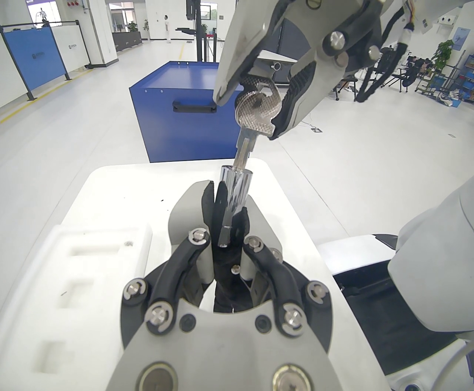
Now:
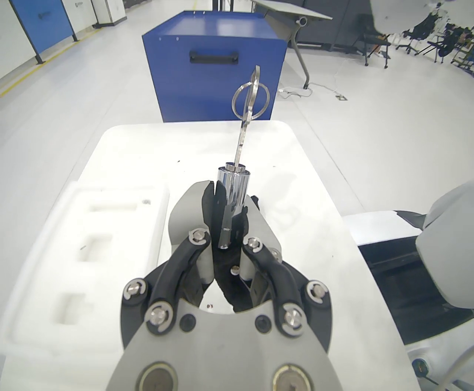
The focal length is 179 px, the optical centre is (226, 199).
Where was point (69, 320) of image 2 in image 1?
[50, 369]
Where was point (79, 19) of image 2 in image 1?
[72, 59]
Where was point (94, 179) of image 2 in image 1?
[78, 221]
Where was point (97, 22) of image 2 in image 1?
[90, 63]
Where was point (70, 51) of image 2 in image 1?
[61, 89]
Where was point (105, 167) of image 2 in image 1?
[90, 208]
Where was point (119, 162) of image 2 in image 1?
[104, 203]
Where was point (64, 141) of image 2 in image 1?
[50, 176]
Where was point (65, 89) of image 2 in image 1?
[55, 125]
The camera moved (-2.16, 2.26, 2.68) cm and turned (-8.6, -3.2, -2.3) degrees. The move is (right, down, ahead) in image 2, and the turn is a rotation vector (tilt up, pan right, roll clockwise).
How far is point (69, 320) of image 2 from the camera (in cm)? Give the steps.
In image 1: (50, 369)
Lens distortion: too large to triangulate
Depth by eye ≈ 22.6 cm
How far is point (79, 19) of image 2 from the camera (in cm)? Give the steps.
In image 1: (72, 59)
Lens distortion: too large to triangulate
Depth by eye ≈ 352.1 cm
